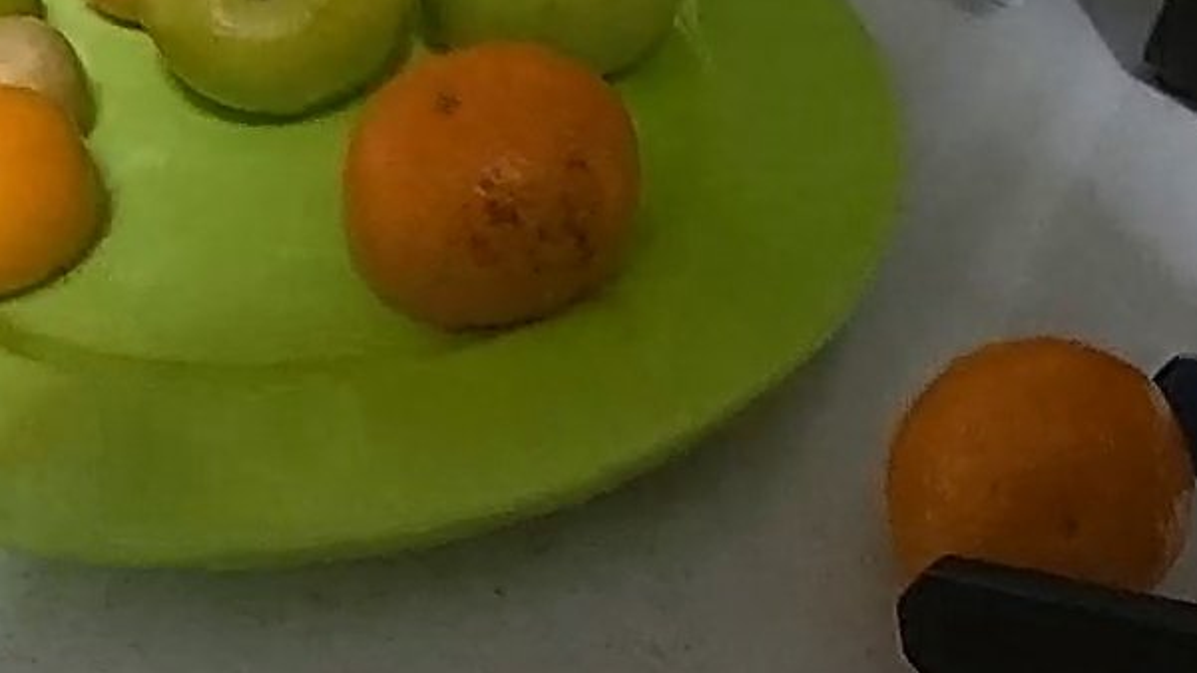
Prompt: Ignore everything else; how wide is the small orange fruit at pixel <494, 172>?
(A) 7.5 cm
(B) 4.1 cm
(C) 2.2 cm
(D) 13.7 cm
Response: B

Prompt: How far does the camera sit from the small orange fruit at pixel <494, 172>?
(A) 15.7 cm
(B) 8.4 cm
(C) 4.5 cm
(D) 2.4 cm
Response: A

